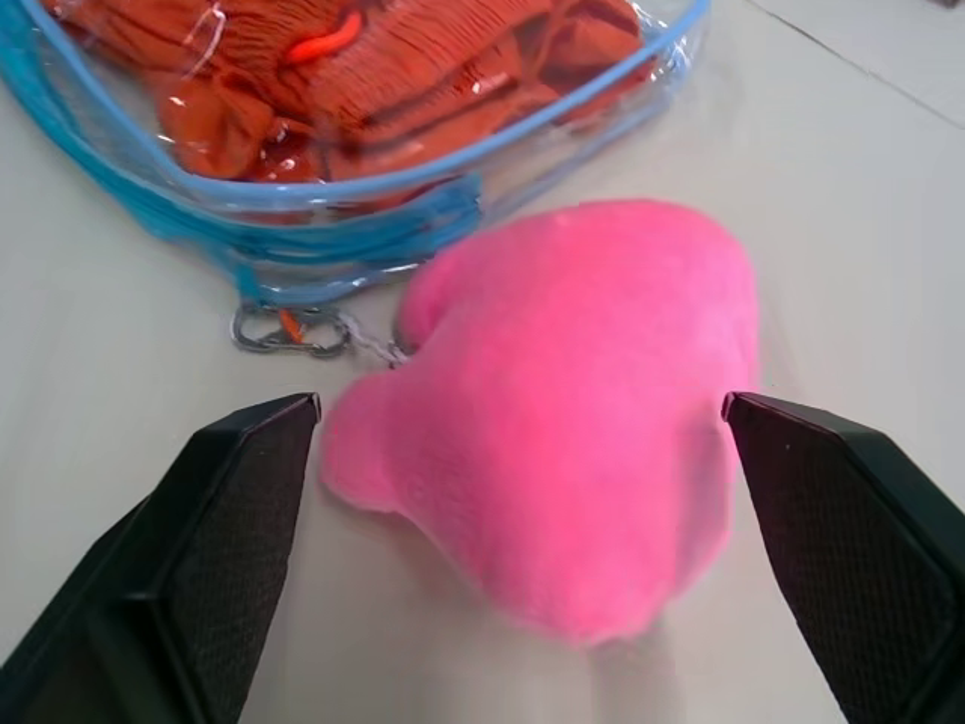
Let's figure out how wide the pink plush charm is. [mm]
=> around 76 mm
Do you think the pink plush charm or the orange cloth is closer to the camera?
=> the pink plush charm
